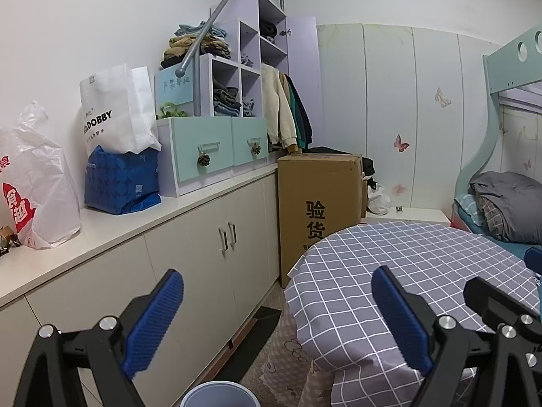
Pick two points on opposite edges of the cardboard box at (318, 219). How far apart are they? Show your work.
Physical size ≈ 46.1 cm
Edges: (279, 221), (360, 218)
Size in pixels = √((360 − 279)² + (221 − 218)²) = 81 px
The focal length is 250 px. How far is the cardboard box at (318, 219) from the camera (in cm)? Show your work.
Depth = focal length × physical size / size in pixels = 250 × 46.1 / 81 = 142.3 cm
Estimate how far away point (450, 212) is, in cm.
168.1
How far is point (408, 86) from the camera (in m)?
1.565
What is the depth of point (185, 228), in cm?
77.0
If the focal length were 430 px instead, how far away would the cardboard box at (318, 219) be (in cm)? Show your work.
Depth = focal length × physical size / size in pixels = 430 × 46.1 / 81 = 244.7 cm
